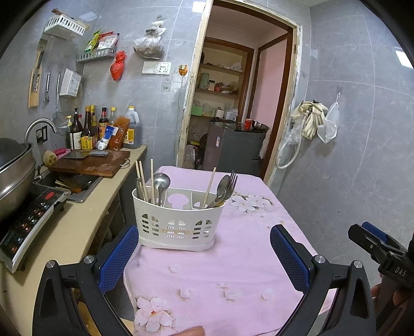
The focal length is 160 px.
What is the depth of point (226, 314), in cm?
19.5
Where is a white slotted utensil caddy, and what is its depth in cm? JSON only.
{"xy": [179, 227], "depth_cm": 30.5}
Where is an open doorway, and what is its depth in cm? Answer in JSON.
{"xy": [233, 103], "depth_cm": 217.8}
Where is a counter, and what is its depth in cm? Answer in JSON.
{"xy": [85, 215], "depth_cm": 34.8}
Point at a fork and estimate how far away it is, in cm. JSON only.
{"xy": [231, 185], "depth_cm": 31.2}
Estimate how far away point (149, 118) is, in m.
0.898
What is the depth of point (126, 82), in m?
0.756
